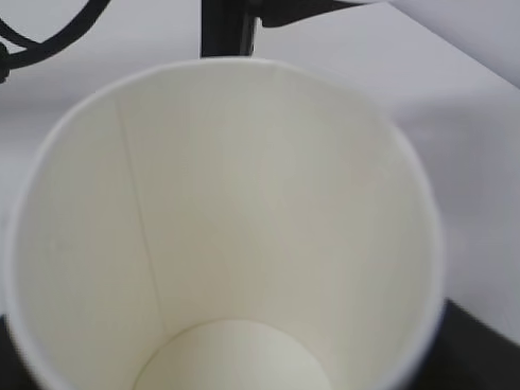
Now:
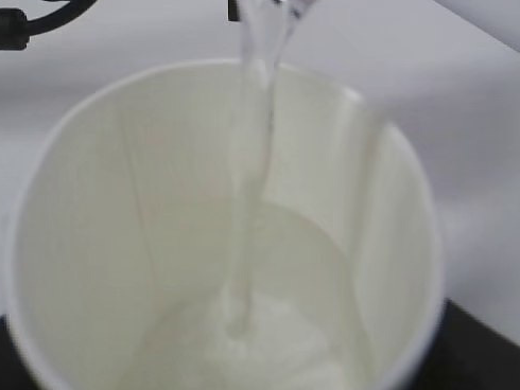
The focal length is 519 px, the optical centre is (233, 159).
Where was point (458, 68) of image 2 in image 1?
[447, 95]
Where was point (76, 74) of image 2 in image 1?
[65, 91]
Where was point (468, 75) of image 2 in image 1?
[457, 103]
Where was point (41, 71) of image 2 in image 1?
[29, 87]
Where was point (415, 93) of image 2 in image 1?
[404, 120]
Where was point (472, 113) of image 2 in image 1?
[460, 141]
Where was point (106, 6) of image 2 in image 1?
[98, 23]
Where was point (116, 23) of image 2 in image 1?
[107, 40]
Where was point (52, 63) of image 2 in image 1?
[41, 79]
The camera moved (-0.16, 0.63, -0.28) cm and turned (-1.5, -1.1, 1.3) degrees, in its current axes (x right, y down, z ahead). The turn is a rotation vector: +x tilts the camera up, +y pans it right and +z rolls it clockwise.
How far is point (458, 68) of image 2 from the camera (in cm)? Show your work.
Same point in image 1: (447, 95)
Lens distortion: small
With the camera's turn undone = (447, 95) rotated by (1.5, 1.1, -1.3) degrees = (458, 76)
Shift in y = 76 - 68 = 8 px, too small to triangulate
Depth ~ 40.0 cm
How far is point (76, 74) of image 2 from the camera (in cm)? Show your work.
Same point in image 1: (65, 91)
Lens distortion: small
With the camera's turn undone = (65, 91) rotated by (1.5, 1.1, -1.3) degrees = (74, 81)
Shift in y = 81 - 74 = 7 px, too small to triangulate
Depth ~ 40.9 cm
